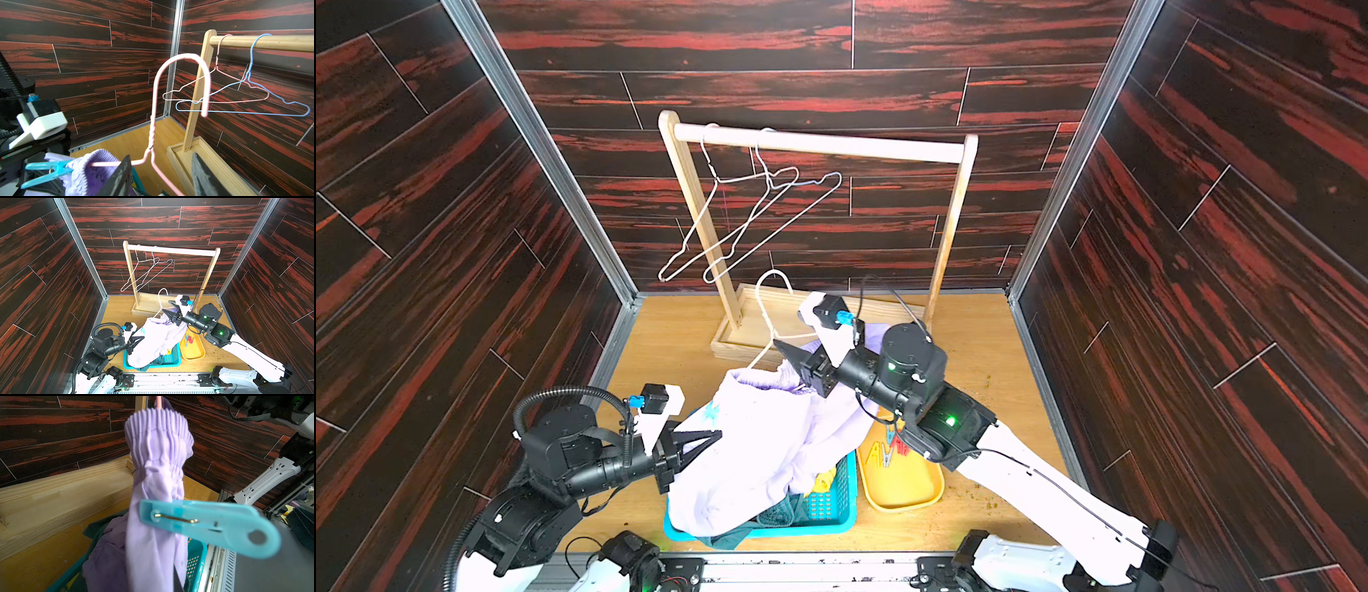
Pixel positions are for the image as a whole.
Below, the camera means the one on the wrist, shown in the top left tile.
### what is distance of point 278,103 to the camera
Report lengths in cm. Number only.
40.3

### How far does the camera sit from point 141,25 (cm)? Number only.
61.5

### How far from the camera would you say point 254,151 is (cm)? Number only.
49.4

